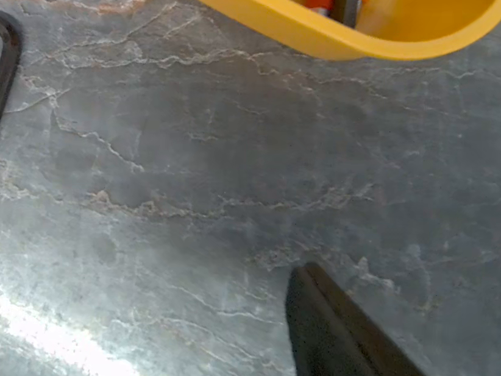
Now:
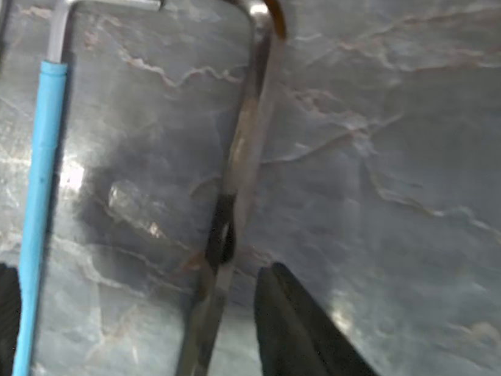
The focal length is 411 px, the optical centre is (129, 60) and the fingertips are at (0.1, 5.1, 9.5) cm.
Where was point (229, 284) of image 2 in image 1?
out of view
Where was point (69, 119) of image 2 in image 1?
out of view
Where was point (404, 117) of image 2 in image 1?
[71, 89]
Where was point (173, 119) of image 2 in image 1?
out of view
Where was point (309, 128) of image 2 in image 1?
[30, 94]
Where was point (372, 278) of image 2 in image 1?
[53, 170]
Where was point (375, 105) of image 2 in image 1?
[59, 83]
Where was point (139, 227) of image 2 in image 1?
out of view
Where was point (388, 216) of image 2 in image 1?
[62, 137]
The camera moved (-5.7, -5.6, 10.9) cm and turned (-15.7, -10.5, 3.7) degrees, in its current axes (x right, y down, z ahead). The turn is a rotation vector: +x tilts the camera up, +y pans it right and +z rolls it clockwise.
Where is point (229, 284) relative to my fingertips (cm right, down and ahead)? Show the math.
Same point in image 1: out of view, so can't triangulate
Depth ~ 10.6 cm
Right of the camera ~ 2.6 cm
Down from the camera ~ 5.4 cm
Offset = (right, down, depth) - fingertips = (2.6, 5.4, 10.6) - (0.1, 5.1, 9.5) = (2.5, 0.3, 1.1) cm
Between the fingers? maybe
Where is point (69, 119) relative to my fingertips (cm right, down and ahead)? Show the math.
Same point in image 1: out of view, so can't triangulate
Depth ~ 11.6 cm
Right of the camera ~ -1.7 cm
Down from the camera ~ 1.5 cm
Offset = (right, down, depth) - fingertips = (-1.7, 1.5, 11.6) - (0.1, 5.1, 9.5) = (-1.8, -3.6, 2.1) cm
Between the fingers? no
